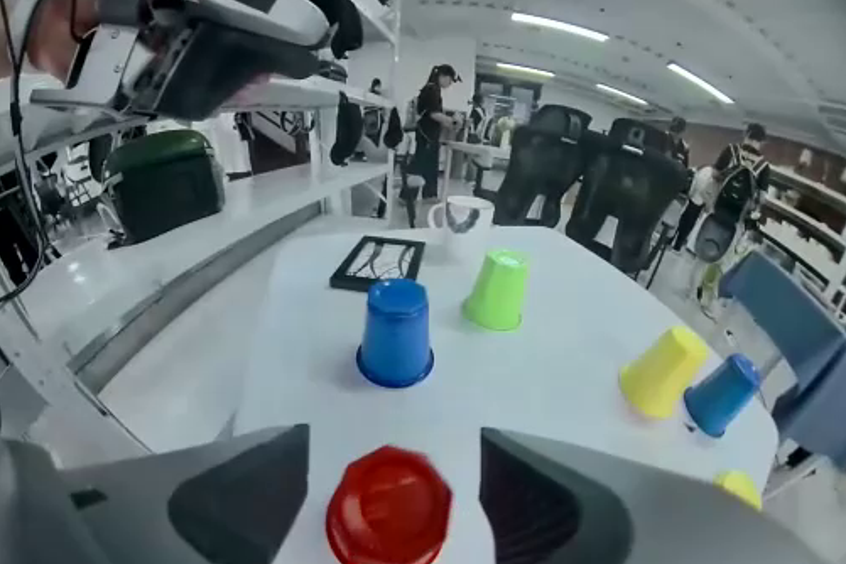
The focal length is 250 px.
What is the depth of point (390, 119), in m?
1.449
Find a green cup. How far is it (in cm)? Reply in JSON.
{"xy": [495, 304], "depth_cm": 26.3}
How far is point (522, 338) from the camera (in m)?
0.269
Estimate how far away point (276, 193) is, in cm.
83.9
